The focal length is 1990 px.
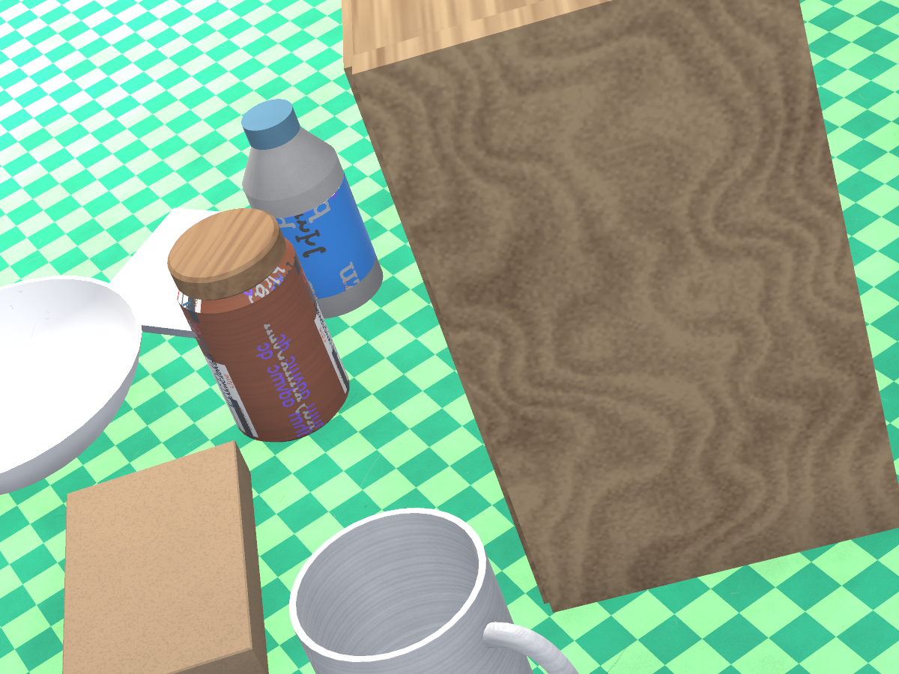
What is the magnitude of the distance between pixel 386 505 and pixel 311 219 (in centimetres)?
18.5

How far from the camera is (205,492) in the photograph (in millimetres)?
1021

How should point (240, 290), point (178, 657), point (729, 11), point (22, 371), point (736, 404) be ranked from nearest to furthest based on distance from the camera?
point (729, 11) < point (736, 404) < point (178, 657) < point (240, 290) < point (22, 371)

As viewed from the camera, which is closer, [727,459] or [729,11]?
[729,11]

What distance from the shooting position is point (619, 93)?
0.754 metres

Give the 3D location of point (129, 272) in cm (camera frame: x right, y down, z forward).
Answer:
(-20.0, -4.0, 124.0)

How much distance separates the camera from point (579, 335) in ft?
2.703

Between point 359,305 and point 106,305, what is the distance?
5.85 inches

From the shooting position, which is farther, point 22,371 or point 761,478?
point 22,371

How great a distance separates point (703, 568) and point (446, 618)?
0.409ft

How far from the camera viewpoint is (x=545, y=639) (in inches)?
30.93

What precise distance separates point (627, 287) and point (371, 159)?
486mm

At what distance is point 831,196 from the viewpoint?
789 mm

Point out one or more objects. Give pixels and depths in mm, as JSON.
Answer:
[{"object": "bottle", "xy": [310, 207], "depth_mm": 1105}]

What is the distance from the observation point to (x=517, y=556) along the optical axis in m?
0.958

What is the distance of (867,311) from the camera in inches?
40.24

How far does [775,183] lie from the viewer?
2.570 ft

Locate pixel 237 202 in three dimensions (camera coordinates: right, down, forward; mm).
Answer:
(-137, -86, 1278)
